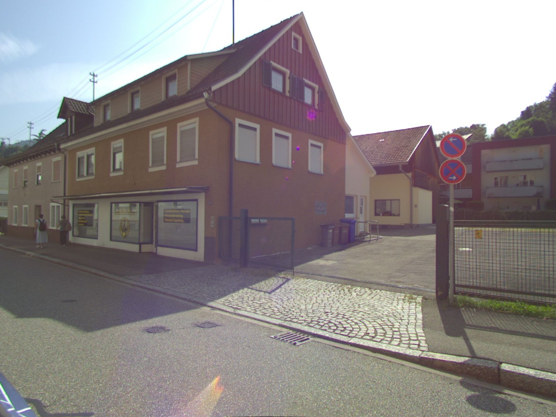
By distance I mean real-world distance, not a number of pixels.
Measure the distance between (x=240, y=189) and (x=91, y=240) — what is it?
9492 millimetres

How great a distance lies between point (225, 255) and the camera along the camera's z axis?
36.8ft

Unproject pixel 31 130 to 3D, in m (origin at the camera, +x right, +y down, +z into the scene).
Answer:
(-30.01, -9.27, 41.51)

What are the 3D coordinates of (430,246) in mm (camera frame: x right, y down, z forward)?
(6394, 1574, 14739)

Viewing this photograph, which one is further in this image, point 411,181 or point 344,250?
point 411,181

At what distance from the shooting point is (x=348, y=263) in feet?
35.0

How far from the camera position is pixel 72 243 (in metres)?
18.3

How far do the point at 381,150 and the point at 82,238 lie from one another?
21.4 metres

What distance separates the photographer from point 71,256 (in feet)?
46.3

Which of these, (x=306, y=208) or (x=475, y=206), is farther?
(x=475, y=206)

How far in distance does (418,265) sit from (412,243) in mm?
6469

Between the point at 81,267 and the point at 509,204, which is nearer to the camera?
the point at 81,267

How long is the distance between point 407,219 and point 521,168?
2296 centimetres

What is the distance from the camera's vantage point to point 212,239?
1105cm

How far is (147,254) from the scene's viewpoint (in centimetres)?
1413

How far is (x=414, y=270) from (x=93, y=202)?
1468 centimetres

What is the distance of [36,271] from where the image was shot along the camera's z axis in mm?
10760

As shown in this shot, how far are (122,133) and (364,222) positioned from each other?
13271 millimetres

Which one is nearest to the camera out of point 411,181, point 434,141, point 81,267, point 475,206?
point 81,267

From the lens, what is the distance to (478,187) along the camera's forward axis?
141 ft

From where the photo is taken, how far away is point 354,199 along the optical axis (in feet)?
62.7

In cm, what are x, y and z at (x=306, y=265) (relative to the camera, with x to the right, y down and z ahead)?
(87, 168, 1057)

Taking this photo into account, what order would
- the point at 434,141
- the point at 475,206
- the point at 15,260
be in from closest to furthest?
the point at 15,260, the point at 434,141, the point at 475,206
